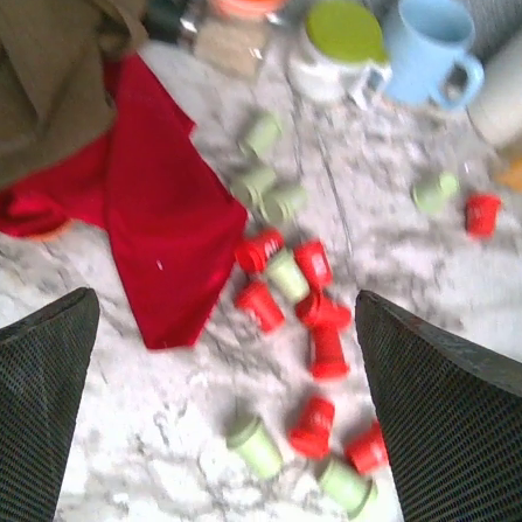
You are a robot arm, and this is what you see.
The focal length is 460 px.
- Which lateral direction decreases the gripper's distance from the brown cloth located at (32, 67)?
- Left
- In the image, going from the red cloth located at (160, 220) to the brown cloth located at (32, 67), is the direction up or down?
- Up
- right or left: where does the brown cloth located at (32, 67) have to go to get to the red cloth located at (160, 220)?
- Right
